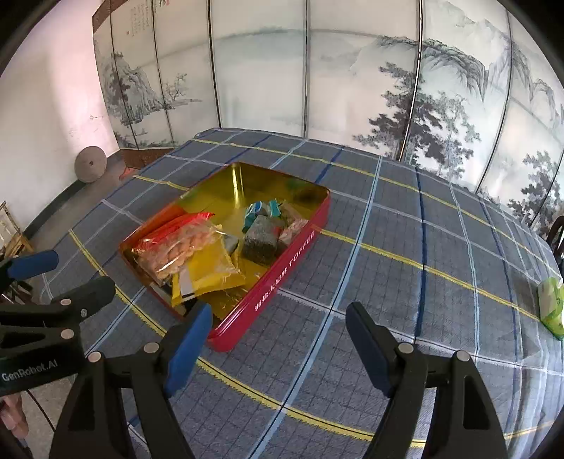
Q1. Find the distance between the spot at pixel <284, 257> and the camera. Use m. Answer in JSON.
A1. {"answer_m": 0.209}

Q2. Depth reading at the spot at pixel <183, 277> in m? Answer in JSON.
A2. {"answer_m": 0.193}

Q3. Which of these two is further from the camera: the spot at pixel <191, 112>, the spot at pixel <147, 212>? Answer in JSON.
A3. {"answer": "spot at pixel <191, 112>"}

Q4. At what distance from the camera does the spot at pixel <343, 381> appear in m? Answer in JSON.
A4. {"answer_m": 0.162}

Q5. distance from camera to the spot at pixel <394, 84> in m? Answer in JSON.
A5. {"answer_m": 0.614}

Q6. Estimate the distance between the camera and the spot at pixel <173, 111>. Use m. Answer in JSON.
A6. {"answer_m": 1.136}

